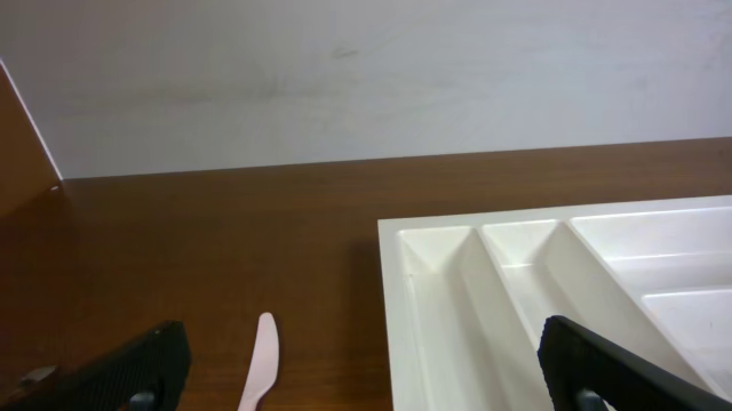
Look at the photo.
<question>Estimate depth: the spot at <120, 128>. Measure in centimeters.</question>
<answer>About 59 centimeters</answer>
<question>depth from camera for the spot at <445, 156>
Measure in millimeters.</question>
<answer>About 611 millimeters</answer>
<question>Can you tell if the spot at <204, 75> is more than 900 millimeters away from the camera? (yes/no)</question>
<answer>No</answer>
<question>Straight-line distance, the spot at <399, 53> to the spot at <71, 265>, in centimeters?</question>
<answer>About 50 centimeters</answer>
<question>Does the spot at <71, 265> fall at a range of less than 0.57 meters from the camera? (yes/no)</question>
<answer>Yes</answer>
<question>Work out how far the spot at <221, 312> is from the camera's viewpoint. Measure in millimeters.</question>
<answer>About 343 millimeters</answer>
